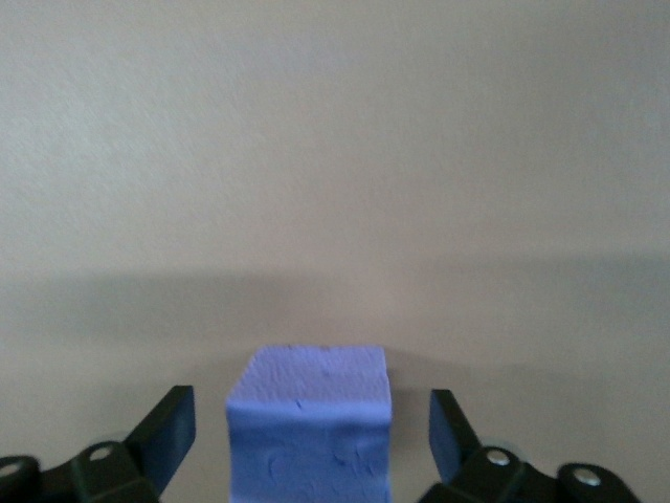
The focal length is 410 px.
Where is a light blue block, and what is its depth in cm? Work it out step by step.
Location: (308, 408)
Edge pixels: (228, 424), (389, 424)
Apparent span = 389 - 228 = 161 px
Real span ≈ 5.1 cm
Depth = focal length × real span / apparent span = 410 × 5.1 / 161 = 13.0 cm
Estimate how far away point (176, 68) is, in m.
0.17
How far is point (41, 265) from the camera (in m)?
0.19
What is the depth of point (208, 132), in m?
0.17
